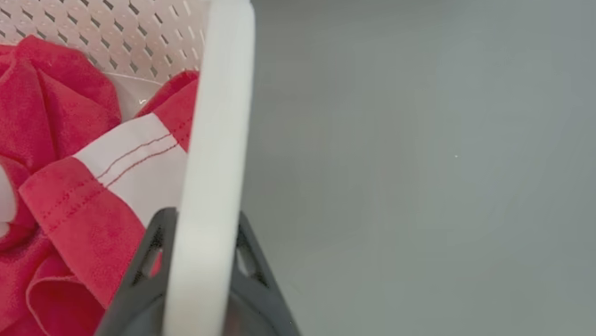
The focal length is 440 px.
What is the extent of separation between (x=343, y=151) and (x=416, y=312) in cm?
9.1

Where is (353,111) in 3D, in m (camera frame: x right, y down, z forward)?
(0.029, -0.031, 0.250)

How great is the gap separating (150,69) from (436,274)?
0.181 metres

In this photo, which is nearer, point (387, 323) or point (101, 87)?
point (101, 87)

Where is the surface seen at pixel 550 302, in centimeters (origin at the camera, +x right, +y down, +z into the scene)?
(12.4, 6.7, 25.4)

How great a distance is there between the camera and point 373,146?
0.251 metres

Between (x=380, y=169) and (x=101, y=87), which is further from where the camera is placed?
(x=380, y=169)

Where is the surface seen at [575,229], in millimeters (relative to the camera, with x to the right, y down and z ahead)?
(139, 31, 259)

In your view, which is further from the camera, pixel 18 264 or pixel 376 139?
pixel 376 139

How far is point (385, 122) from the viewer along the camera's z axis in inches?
9.98

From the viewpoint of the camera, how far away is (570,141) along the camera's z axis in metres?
0.264

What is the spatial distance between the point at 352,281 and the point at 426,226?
0.049 metres

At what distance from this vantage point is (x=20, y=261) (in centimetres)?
14.3

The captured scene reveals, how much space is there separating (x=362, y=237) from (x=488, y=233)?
64 millimetres

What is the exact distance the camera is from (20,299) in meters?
0.142

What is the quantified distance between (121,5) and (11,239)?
3.92 inches

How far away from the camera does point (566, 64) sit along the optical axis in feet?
0.877

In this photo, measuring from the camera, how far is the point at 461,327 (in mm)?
251

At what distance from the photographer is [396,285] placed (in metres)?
0.251

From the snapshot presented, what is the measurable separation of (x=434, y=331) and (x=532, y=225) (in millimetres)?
75

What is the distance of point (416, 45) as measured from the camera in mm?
262
